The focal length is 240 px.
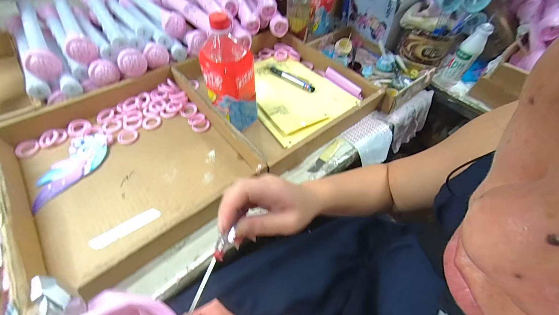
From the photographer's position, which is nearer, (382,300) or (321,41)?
(382,300)

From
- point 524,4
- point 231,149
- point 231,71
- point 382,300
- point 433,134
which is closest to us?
point 382,300

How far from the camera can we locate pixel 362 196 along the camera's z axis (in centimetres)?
34.5

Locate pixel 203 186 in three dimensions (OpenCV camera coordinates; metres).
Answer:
(-0.138, 0.052, 0.438)

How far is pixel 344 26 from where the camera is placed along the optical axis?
79.4 centimetres

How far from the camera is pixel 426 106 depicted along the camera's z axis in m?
0.636

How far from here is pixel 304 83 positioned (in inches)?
24.31

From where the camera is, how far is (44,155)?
0.460 metres

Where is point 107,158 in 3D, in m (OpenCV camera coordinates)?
(-0.328, 0.002, 0.461)

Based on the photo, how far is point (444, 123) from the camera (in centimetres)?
85.5

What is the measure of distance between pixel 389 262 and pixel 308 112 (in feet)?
1.179

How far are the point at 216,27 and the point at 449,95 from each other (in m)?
0.635

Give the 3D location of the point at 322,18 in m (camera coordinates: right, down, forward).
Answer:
(0.127, -0.411, 0.719)

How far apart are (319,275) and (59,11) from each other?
2.715 feet

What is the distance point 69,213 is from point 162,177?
5.84 inches

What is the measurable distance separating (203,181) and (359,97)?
0.416 m

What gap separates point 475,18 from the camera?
62.8 centimetres

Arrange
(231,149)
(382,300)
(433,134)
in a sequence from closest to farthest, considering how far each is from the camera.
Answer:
1. (382,300)
2. (231,149)
3. (433,134)

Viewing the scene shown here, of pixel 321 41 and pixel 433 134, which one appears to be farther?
pixel 433 134

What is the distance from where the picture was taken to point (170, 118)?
0.532 m

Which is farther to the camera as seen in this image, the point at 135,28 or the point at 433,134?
the point at 433,134

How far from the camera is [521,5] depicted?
2.145ft

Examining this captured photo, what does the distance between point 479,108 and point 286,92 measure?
0.503m
